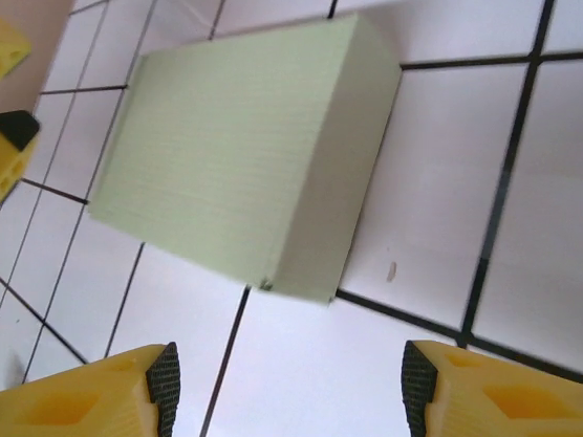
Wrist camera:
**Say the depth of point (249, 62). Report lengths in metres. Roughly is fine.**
Looks like 0.18 metres.

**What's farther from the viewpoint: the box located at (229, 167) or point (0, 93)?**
It's point (0, 93).

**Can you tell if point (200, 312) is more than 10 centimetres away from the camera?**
Yes

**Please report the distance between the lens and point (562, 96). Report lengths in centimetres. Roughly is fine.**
Approximately 14 centimetres.

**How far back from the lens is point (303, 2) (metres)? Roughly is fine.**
I'd estimate 0.23 metres.

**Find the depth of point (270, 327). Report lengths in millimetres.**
Somewhere near 187 millimetres.

